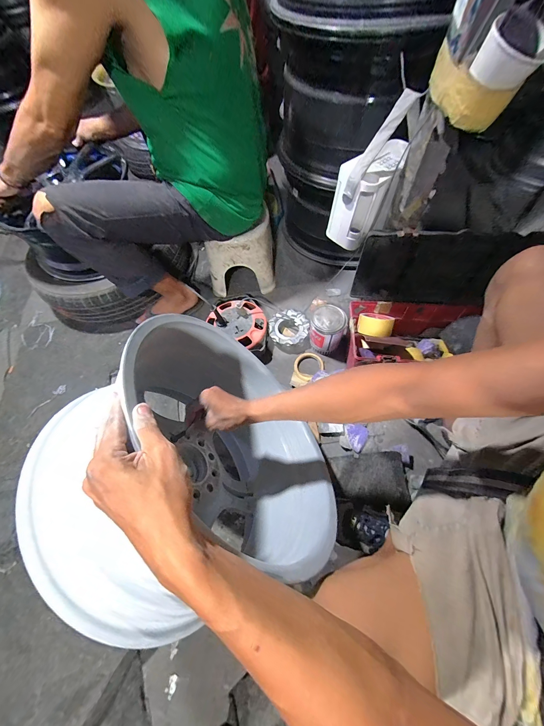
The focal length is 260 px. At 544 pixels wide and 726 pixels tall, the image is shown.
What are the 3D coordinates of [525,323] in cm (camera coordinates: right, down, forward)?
(40.8, -6.3, 41.2)

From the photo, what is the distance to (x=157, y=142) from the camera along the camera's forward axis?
59.6 centimetres

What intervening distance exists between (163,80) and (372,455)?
37.00 inches

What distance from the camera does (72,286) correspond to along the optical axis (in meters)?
0.816

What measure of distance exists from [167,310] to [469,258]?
0.898 metres

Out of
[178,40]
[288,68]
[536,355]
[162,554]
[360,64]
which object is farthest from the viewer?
[288,68]

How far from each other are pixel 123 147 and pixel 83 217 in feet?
3.113

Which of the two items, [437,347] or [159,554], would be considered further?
[437,347]

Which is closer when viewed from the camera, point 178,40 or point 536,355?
point 536,355

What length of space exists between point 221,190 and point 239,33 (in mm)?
255

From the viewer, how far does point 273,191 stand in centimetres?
107.3

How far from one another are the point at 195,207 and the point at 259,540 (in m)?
0.746

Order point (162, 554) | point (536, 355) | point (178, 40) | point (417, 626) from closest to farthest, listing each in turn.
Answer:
point (162, 554)
point (536, 355)
point (417, 626)
point (178, 40)

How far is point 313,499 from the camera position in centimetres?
48.4

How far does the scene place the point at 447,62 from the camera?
0.372 meters

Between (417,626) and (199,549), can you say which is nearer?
(199,549)

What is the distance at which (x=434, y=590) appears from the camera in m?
0.311

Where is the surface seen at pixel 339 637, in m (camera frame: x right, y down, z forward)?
(0.056, 0.229, 0.213)

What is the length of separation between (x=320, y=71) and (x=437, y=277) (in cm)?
53.3

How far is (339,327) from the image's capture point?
737 mm

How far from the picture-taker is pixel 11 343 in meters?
0.926

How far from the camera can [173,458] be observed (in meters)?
0.224

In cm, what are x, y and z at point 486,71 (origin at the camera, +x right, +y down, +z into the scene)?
(28.1, -38.2, 33.6)
